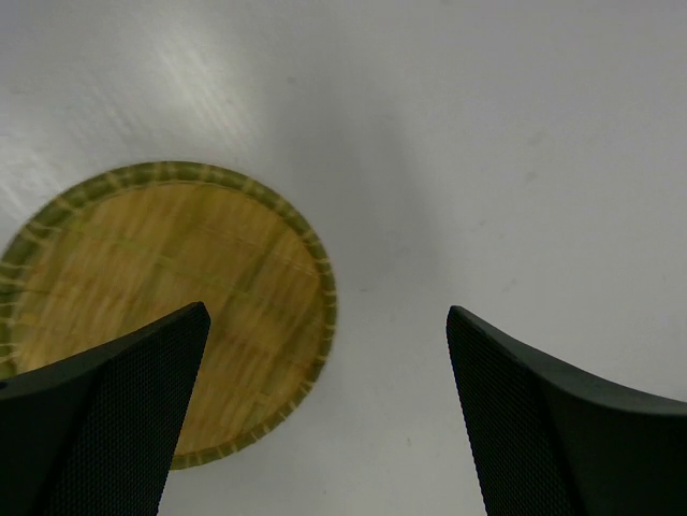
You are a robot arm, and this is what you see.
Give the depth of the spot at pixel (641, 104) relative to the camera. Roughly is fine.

About 35 cm

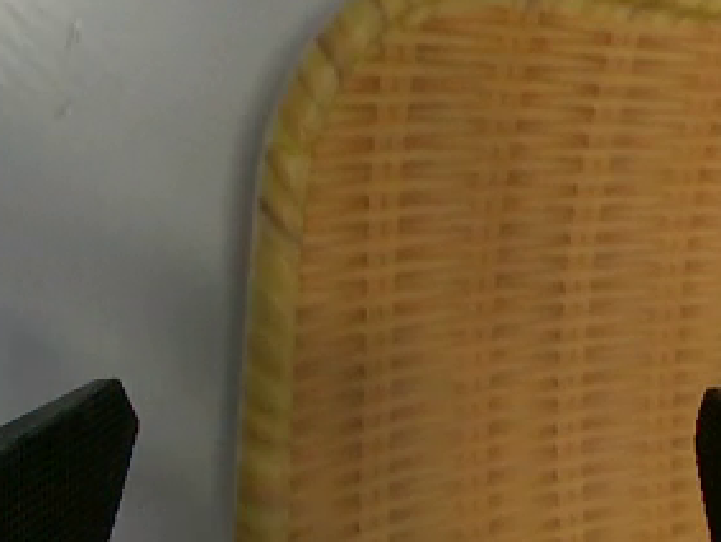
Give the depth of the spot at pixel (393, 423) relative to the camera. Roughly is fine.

About 24 cm

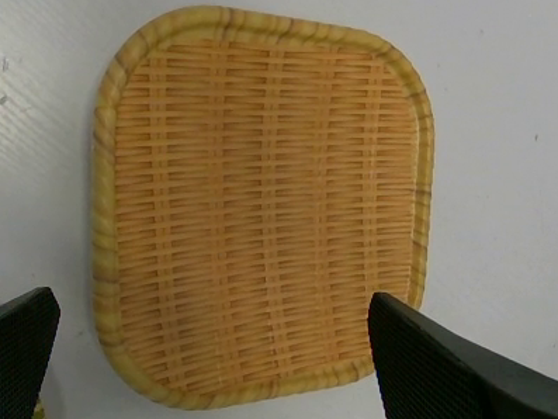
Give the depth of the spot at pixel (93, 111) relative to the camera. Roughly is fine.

About 26 cm

